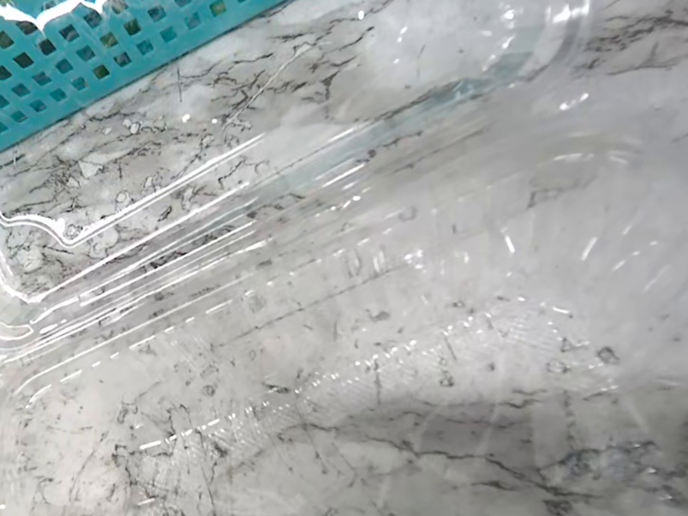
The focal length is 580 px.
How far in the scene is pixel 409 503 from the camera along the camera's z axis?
0.175 meters

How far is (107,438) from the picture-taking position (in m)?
0.193

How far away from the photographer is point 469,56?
238 millimetres

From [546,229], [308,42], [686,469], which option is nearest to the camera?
[686,469]

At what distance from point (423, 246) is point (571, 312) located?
0.043 m

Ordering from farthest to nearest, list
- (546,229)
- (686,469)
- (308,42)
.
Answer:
(308,42), (546,229), (686,469)

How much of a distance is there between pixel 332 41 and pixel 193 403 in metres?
0.146

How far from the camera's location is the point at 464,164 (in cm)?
21.9

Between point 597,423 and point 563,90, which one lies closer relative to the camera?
point 597,423

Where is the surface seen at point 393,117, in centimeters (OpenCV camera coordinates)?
(1.4, -4.7, 23.2)

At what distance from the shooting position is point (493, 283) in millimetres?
201

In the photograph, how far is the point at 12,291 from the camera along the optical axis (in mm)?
227

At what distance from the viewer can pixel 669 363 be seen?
18.6 centimetres

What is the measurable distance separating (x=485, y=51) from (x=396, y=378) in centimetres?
11.4

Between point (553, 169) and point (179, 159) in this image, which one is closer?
point (553, 169)

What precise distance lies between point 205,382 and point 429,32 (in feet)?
0.481

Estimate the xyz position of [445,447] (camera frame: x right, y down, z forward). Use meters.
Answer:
(0.026, 0.051, 0.181)

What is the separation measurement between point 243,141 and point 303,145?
2.5 cm

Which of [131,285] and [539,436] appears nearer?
[539,436]

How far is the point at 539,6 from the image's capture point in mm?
241

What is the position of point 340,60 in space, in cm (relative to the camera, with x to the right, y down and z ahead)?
(-0.5, -7.2, 24.8)

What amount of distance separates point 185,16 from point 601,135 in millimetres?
150

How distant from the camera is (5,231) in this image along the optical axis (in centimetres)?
24.2
